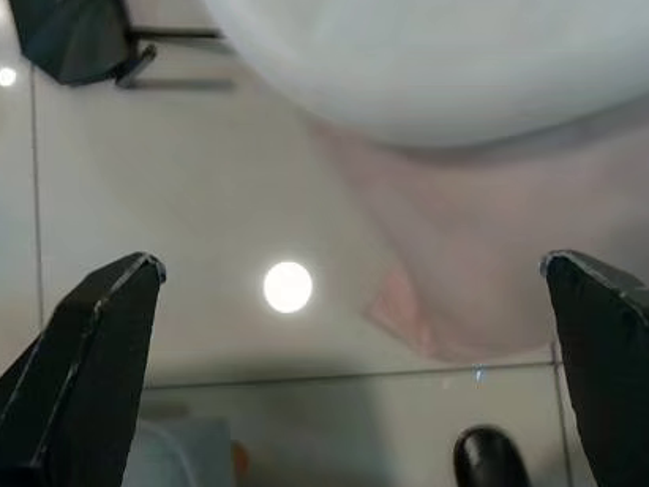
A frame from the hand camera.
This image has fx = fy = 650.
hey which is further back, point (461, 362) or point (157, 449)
point (461, 362)
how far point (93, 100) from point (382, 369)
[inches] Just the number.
19.8
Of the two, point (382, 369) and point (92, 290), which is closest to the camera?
point (92, 290)
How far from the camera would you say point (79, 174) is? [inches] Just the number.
32.9
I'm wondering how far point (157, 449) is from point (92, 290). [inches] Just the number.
13.5
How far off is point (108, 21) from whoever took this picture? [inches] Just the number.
31.6
